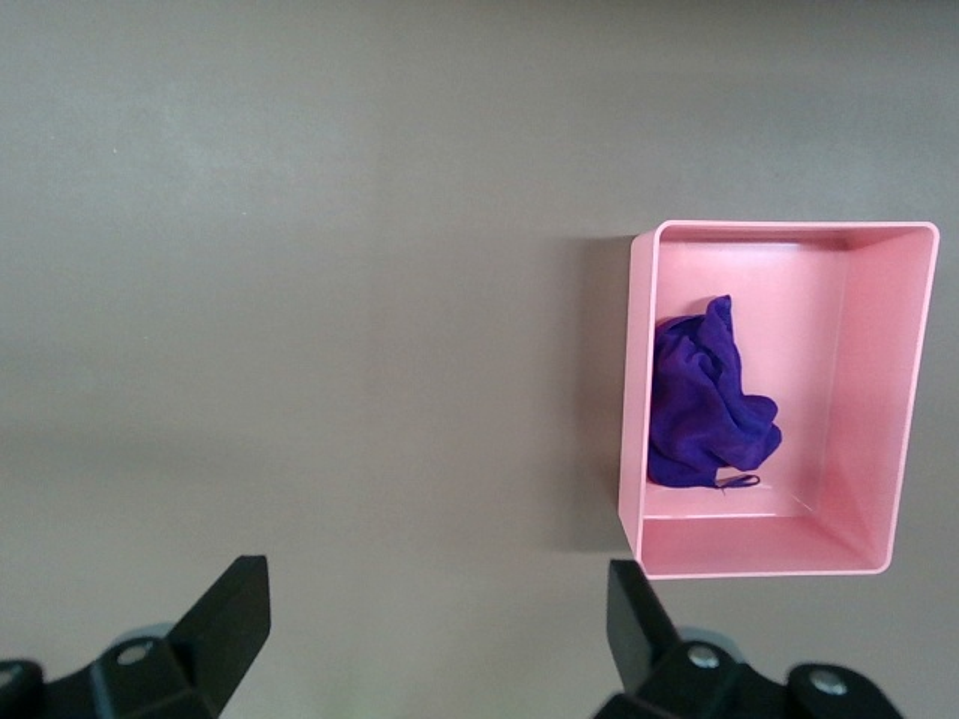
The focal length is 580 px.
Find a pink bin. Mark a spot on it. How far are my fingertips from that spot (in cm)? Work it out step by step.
Where the fingertips would meet: pixel (445, 572), depth ≈ 16.4 cm
Pink bin: pixel (830, 295), depth ≈ 58.5 cm
Forward = object depth − fingertip depth = 58.5 − 16.4 = 42.1 cm
Right of the fingertips ≈ 36.4 cm
Down from the fingertips ≈ -12.7 cm
Distance = √(forward² + right² + down²) = √(42.1² + 36.4² + (-12.7)²) = 57.1 cm
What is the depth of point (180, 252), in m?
0.557
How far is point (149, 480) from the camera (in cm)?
60.1
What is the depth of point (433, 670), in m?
0.656
